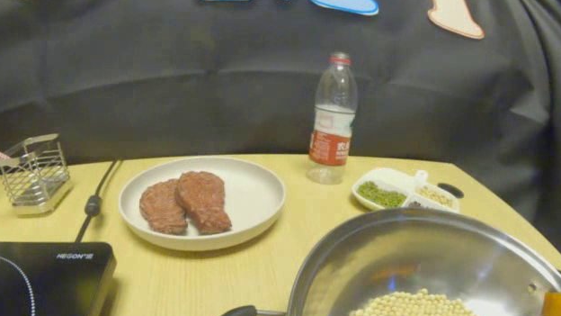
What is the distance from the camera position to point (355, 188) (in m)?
0.398

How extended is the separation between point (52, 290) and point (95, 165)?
40.1 cm

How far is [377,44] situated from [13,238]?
2.381 ft

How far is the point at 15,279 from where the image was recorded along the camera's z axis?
13.5cm

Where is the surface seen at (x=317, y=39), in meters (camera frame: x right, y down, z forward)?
(0.077, -0.259, 0.501)

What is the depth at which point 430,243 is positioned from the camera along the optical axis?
9.08 inches

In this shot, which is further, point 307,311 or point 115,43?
point 115,43

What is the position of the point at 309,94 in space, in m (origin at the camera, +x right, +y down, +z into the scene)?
(0.057, -0.137, 0.534)

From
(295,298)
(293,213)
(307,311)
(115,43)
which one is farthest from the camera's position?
(115,43)

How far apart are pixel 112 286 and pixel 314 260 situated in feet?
0.636

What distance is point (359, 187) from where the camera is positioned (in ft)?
1.318

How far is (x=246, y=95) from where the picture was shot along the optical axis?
516 mm

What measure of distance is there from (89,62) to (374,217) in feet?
1.702

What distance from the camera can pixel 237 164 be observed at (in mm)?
433

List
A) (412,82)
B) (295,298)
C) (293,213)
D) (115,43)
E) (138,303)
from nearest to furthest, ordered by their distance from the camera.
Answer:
(295,298) → (138,303) → (293,213) → (115,43) → (412,82)

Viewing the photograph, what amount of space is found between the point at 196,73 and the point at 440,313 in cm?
51.7

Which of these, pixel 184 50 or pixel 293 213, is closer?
pixel 293 213

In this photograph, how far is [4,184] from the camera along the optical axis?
0.283m

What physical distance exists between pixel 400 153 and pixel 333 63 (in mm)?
304

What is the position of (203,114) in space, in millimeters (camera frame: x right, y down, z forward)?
(-136, -94, 510)

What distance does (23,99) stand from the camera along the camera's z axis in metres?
0.385

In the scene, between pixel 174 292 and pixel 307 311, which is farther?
pixel 174 292

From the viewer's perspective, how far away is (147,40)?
1.414ft
